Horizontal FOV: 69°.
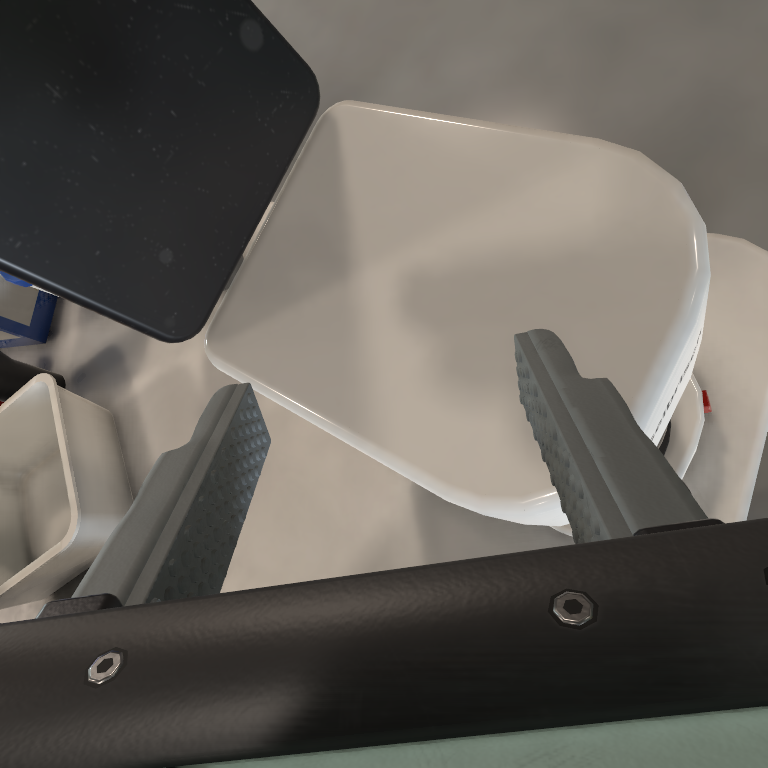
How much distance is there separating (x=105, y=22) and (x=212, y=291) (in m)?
0.13

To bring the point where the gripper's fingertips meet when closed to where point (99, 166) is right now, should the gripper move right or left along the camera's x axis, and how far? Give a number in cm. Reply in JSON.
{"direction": "left", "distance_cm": 13.3}

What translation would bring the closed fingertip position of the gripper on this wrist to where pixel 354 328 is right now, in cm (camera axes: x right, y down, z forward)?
(-1.5, -3.0, 13.3)

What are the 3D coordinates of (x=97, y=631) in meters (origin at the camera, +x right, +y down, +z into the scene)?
(-0.034, 0.029, 0.067)

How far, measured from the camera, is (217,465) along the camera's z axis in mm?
122

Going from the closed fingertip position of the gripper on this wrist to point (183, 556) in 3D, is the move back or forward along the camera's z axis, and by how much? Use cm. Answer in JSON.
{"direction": "back", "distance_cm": 5.2}

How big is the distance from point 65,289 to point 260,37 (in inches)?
6.47

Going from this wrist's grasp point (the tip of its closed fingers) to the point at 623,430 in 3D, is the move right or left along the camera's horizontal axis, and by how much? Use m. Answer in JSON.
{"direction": "right", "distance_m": 0.042}

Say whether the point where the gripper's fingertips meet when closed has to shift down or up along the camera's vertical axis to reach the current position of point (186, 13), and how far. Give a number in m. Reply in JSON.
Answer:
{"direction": "up", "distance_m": 0.178}

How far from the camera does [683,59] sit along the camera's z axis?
1347 mm

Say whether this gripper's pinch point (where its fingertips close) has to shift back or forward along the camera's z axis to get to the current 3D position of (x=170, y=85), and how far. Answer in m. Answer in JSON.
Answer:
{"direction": "forward", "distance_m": 0.120}

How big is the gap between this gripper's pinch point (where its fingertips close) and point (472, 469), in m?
0.10

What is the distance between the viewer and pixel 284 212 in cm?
33.0

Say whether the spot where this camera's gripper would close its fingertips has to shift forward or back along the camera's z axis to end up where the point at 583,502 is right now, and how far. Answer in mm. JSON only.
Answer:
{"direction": "back", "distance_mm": 60}

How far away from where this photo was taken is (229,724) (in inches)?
2.09

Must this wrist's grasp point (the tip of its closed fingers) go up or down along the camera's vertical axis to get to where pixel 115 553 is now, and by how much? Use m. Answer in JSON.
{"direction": "down", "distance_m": 0.028}

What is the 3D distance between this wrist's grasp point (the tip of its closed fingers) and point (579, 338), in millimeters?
116

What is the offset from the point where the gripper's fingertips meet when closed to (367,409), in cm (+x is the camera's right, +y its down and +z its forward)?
(-0.8, 1.1, 11.7)

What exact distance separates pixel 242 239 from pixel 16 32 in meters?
0.13

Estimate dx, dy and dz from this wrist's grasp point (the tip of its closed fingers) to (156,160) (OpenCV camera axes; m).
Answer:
(-0.113, -0.113, 0.127)
